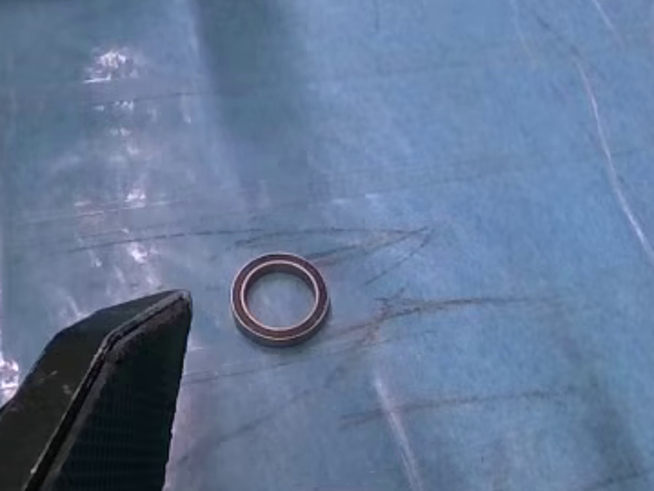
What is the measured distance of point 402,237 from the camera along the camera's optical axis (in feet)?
0.54

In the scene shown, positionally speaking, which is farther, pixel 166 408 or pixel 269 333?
pixel 269 333

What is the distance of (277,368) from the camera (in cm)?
14.5

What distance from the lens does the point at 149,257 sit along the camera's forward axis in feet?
0.51

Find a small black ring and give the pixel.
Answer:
(280, 299)

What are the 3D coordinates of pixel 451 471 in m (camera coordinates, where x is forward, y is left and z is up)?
(0.138, -0.024, -0.044)

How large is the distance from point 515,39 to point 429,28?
0.03 metres

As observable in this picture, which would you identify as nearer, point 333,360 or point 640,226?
point 333,360

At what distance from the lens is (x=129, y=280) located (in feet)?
0.50

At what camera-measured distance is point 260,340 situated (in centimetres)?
14.7

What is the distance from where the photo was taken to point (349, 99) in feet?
0.61

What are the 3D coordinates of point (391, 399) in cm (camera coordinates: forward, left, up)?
(14.4, -1.3, -3.1)

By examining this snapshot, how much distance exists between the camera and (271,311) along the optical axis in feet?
0.50

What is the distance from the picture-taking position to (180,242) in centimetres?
15.8

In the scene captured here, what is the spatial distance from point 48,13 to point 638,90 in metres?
0.16

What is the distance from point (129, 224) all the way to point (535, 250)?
9.2 cm

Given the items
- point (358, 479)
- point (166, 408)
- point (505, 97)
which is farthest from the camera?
point (505, 97)

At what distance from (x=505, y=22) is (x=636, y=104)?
0.04 metres
